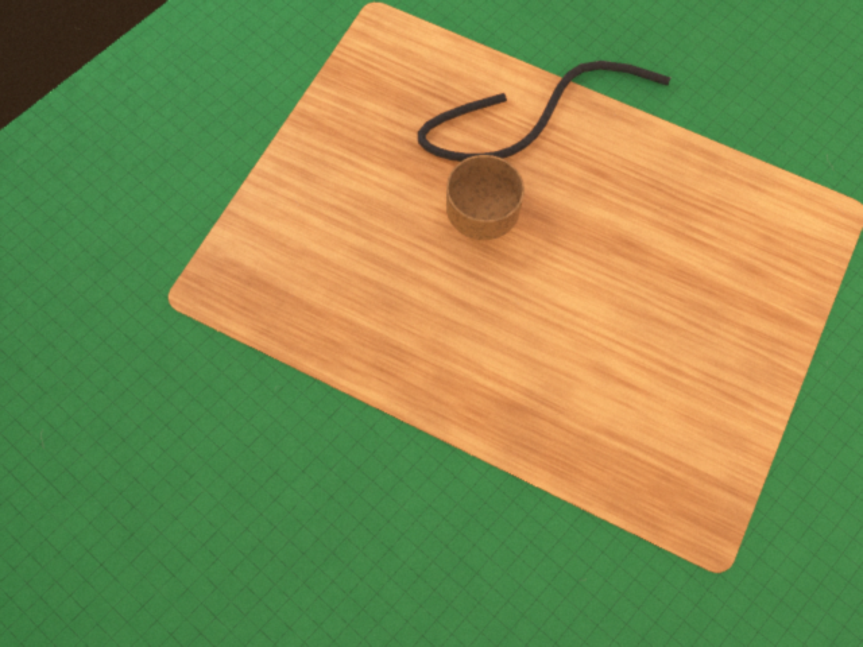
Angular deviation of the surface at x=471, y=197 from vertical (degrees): 90
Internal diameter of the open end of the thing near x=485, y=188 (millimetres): 51
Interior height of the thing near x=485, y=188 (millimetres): 22
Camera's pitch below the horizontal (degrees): 66
